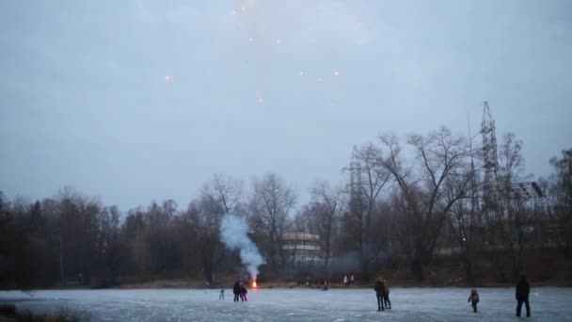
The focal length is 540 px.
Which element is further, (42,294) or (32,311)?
(42,294)

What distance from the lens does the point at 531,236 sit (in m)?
67.2

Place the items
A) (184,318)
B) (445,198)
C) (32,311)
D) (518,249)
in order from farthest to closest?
(445,198) > (518,249) > (32,311) > (184,318)

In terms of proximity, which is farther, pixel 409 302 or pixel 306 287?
pixel 306 287

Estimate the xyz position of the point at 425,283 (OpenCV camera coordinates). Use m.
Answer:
(17.04, 14.97, 65.50)

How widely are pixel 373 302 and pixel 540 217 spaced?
4774cm

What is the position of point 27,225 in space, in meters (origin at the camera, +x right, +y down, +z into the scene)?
(-27.40, 6.84, 56.97)

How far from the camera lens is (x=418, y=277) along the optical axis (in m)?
68.9

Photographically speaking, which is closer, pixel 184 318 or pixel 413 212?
pixel 184 318

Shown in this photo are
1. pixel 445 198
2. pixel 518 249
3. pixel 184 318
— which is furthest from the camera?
pixel 445 198

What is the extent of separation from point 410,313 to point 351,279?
48.4m

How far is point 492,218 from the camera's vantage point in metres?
61.4

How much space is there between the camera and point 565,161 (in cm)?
7494

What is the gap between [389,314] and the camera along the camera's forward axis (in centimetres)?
2581

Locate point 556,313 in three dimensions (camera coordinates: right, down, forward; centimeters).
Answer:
(1207, 682, 2397)

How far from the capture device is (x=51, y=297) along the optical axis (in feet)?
191

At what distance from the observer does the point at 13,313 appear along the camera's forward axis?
31.0m

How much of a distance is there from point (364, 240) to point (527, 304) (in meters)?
55.9

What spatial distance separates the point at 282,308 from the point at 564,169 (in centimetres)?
5860

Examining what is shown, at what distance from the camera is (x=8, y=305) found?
3431 cm

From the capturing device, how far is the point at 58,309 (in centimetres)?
3422

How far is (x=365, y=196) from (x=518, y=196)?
76.4 ft

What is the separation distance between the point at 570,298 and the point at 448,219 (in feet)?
120
